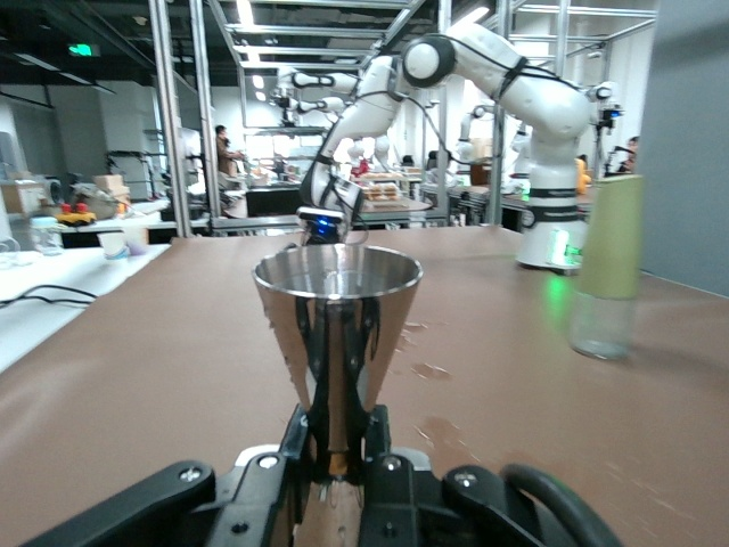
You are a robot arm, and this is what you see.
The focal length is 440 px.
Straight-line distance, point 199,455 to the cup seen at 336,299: 37.5 cm.
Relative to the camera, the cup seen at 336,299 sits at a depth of 10.1 cm.
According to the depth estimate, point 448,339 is 66.2 cm from the camera.
